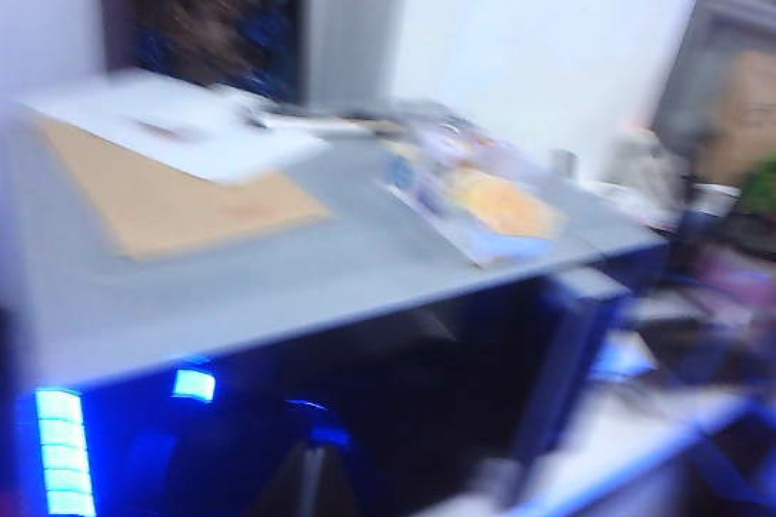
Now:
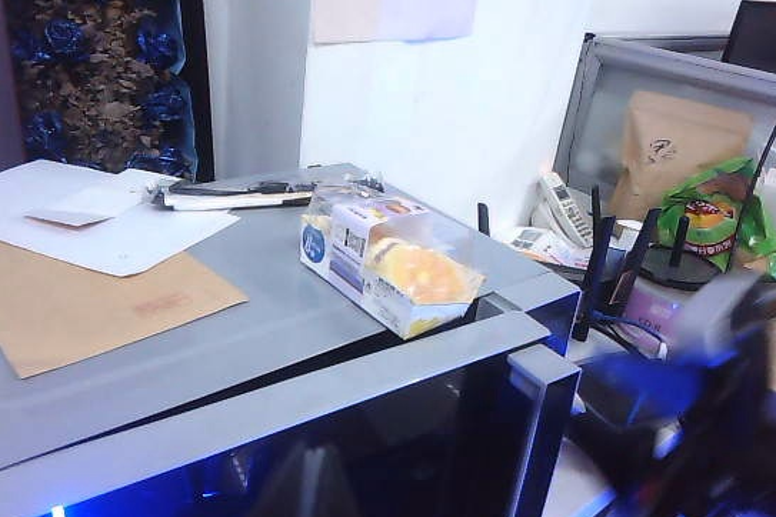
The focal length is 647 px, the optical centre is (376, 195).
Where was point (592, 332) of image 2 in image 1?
[669, 290]
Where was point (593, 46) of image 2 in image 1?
[707, 0]
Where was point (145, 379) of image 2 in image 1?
[239, 273]
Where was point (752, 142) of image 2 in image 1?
out of view
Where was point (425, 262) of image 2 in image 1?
[511, 198]
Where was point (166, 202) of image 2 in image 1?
[263, 122]
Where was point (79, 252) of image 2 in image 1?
[183, 159]
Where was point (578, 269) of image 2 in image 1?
[666, 231]
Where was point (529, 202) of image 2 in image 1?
[619, 157]
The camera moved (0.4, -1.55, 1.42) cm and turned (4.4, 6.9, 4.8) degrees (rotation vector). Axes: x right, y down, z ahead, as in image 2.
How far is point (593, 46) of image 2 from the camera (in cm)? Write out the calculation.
Same point in image 1: (707, 0)
Lens distortion: small
Corrected for the turn = (707, 0) rotated by (-4.4, -6.9, -4.8) degrees = (595, 39)
Shift in y = 39 - 46 = -7 px, too small to triangulate
Depth by eye ~ 132.5 cm
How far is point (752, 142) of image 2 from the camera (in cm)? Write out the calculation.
Same point in image 1: out of view, so can't triangulate
Depth by eye ~ 104.4 cm
